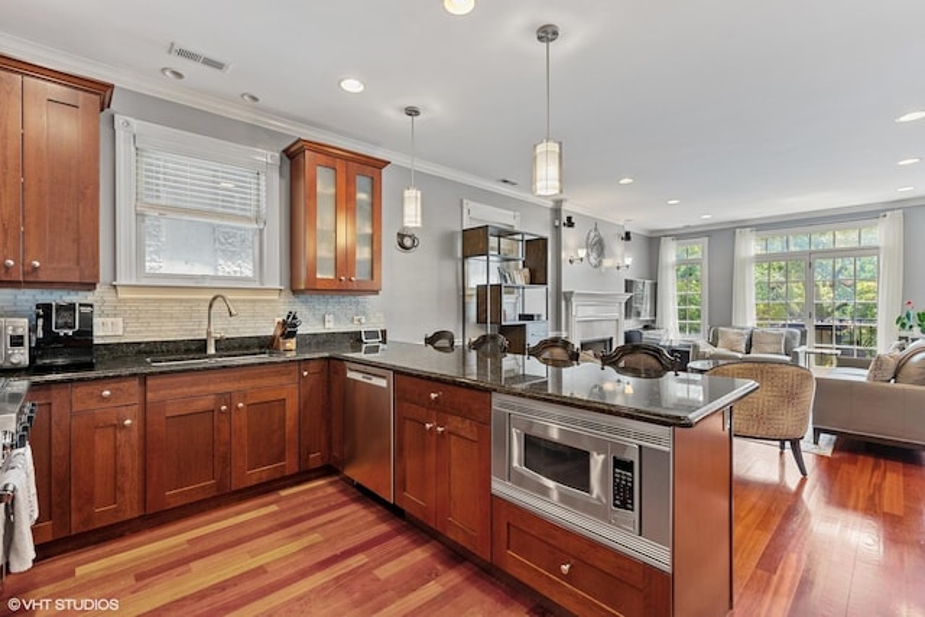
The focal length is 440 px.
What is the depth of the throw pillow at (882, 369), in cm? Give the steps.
Edge pixels: (868, 368), (895, 368)
Real span ≈ 22.2 cm
Span in pixels = 895 - 868 = 27 px
Distance = focal length · real span / span in pixels = 440 · 22.2 / 27 = 361.8 cm
